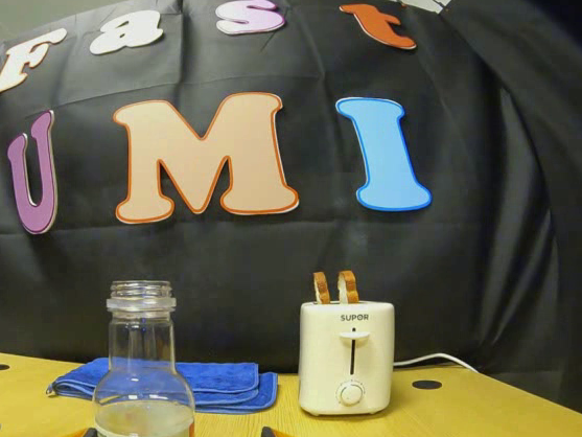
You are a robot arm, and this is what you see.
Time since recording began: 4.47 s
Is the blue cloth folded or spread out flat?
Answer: The blue cloth is folded.
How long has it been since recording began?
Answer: 4.47 seconds
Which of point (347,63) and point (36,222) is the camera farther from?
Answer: Point (347,63)
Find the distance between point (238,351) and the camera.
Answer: 58.6 cm
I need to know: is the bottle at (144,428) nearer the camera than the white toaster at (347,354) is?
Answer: Yes
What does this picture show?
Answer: A white toaster holding bread, a clear glass bottle and a blue cloth sit on a wooden table in front of a black backdrop with colourful letters.
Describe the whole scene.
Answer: A light wooden table holds a clear bottle, a blue cloth and a small white toaster with two slices of bread in it. Behind the table hangs a black fabric backdrop decorated with large colourful letters. A white cord runs along the table to the right of the toaster.
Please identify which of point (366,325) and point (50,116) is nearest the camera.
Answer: Point (366,325)
